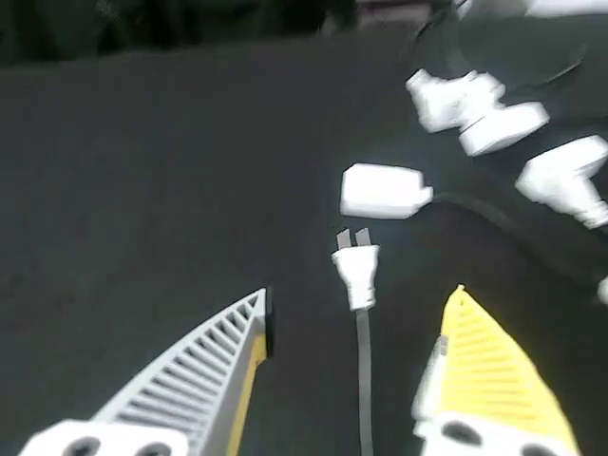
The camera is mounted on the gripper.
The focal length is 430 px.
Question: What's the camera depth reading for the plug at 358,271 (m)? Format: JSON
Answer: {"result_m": 0.263}

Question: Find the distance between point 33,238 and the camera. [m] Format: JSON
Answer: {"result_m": 0.294}

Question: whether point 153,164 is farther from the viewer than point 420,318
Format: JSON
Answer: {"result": true}

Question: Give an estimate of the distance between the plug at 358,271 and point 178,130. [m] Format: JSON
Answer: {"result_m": 0.176}

